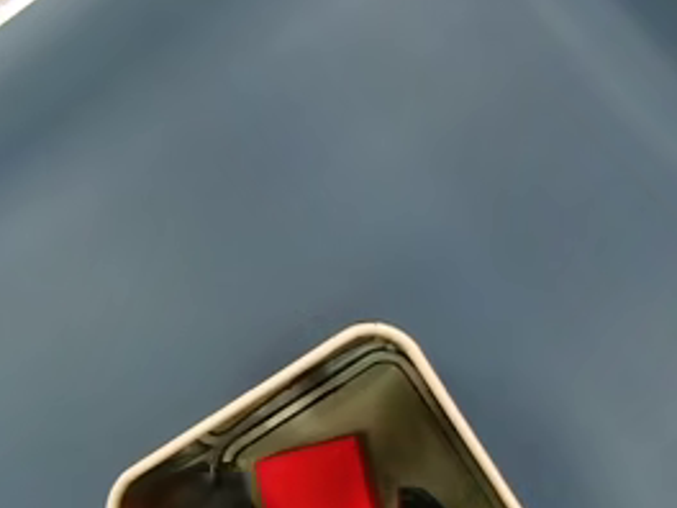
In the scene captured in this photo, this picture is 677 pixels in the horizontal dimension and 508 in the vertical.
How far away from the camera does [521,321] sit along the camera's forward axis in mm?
184

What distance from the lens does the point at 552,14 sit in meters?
0.21

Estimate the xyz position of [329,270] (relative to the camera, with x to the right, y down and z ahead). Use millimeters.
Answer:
(-3, 6, 195)

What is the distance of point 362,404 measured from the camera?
6.29 inches

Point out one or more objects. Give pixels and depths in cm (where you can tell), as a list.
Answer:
- red cube (316, 501): 14.5 cm
- container (493, 486)

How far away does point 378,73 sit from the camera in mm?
210

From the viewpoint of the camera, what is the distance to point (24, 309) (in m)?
0.21

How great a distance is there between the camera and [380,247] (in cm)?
19.5

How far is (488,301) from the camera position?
18.7 cm

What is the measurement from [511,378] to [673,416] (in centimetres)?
4.6

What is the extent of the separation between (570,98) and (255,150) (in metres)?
0.10

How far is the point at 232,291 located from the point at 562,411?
0.347 feet

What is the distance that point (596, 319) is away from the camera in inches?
7.14

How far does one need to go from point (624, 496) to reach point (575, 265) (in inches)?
2.67

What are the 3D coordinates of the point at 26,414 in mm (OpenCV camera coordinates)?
(-99, 52, 199)
